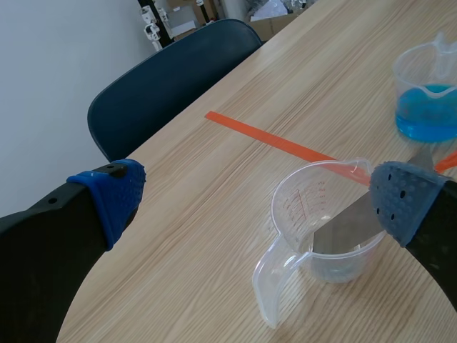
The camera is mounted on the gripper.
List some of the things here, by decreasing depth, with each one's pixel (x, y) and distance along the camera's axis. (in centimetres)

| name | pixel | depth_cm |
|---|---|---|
| cardboard box | [265, 28] | 209.1 |
| dark blue chair | [137, 105] | 58.5 |
| orange strip | [310, 155] | 38.3 |
| clear plastic measuring cup | [425, 75] | 34.8 |
| clear plastic measuring cup | [310, 197] | 28.0 |

